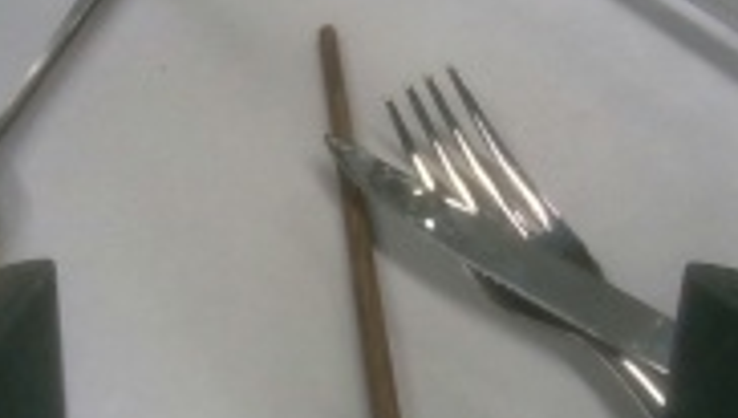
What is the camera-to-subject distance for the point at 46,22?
0.24m

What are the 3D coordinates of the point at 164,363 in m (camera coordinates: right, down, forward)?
(-0.044, 0.033, 0.185)

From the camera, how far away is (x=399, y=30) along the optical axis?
0.752 feet

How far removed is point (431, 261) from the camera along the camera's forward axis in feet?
0.64

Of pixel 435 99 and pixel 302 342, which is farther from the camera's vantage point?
pixel 435 99

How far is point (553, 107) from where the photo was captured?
8.45 inches

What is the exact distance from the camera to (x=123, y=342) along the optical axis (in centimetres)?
18.7

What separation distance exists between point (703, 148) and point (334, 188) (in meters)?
0.08

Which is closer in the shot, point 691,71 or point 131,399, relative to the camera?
point 131,399

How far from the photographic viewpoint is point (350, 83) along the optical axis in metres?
0.22

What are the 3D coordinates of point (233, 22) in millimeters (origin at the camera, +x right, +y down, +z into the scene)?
(-36, -49, 234)

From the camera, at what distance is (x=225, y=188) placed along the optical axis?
20.7 centimetres

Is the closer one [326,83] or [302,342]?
[302,342]

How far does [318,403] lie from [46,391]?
0.308 ft

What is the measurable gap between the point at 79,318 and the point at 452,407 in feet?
0.27

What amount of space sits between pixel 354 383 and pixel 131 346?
0.161 feet

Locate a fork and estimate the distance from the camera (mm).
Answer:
(472,144), 210 mm

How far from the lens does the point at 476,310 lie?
7.42 inches
